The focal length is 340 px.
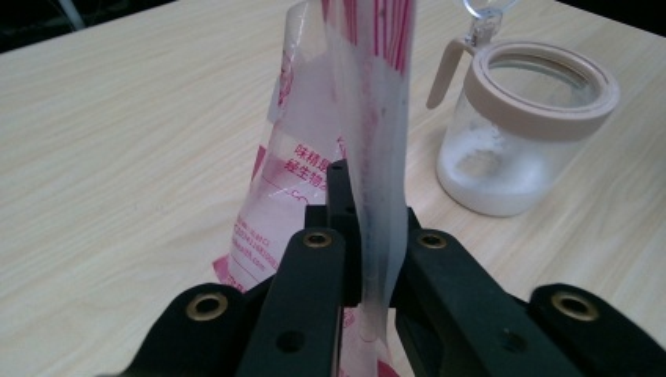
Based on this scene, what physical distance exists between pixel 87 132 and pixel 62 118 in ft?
0.119

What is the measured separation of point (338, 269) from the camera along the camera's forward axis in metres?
0.065

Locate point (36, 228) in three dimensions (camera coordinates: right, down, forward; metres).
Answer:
(-0.205, 0.027, 0.235)

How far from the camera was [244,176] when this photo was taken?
26.5 cm

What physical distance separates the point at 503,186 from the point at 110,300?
0.253 meters

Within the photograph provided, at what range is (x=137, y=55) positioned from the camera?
37.2 cm

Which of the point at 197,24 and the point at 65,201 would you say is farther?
the point at 197,24

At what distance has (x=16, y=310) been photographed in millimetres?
200

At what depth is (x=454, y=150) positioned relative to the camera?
23.2 centimetres

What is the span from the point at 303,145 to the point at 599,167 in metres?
0.265

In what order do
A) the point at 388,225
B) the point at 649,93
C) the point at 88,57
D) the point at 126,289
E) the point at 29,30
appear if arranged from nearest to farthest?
the point at 388,225 → the point at 126,289 → the point at 649,93 → the point at 88,57 → the point at 29,30

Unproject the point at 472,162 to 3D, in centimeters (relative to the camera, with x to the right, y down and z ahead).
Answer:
(9.0, -1.7, 22.1)

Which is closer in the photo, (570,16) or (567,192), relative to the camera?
(567,192)

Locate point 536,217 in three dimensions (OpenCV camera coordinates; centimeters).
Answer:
(14.7, 2.1, 24.4)

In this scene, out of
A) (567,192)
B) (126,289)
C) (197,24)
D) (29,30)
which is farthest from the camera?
(29,30)

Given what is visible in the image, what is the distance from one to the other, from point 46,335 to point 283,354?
0.220 metres

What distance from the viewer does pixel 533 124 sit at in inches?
6.97

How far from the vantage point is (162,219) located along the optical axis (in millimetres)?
240

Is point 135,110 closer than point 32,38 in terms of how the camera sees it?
Yes

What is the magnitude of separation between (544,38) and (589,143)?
7.16 inches

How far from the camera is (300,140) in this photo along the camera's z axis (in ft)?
0.467

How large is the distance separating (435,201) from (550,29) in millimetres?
329

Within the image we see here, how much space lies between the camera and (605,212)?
248 millimetres
